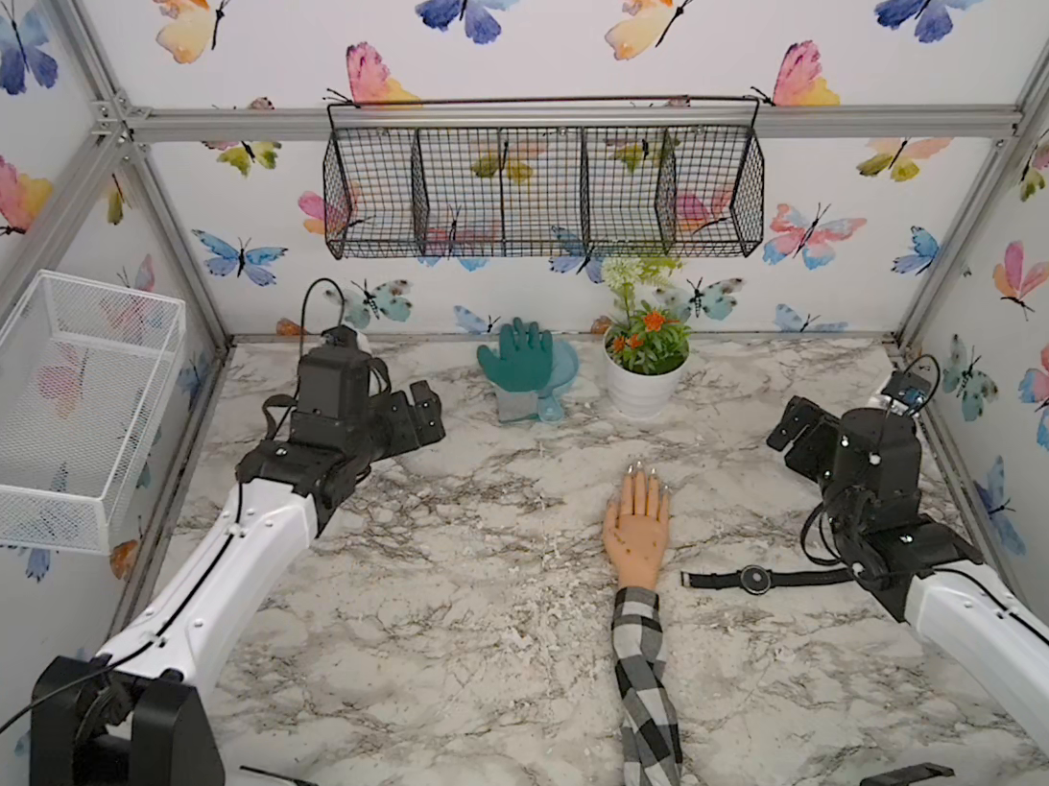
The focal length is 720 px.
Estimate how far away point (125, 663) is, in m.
0.434
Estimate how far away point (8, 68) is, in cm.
78.5
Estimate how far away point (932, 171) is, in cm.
102.5
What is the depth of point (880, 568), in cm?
59.8
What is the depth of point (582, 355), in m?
1.212
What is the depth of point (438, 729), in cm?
83.9
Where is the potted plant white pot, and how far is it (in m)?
(646, 353), 1.026 m
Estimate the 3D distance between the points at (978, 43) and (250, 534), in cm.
100.0
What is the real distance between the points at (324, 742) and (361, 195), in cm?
70.4
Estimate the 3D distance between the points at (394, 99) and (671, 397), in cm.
58.3
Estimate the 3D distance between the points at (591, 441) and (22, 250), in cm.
74.5
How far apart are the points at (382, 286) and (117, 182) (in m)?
0.397
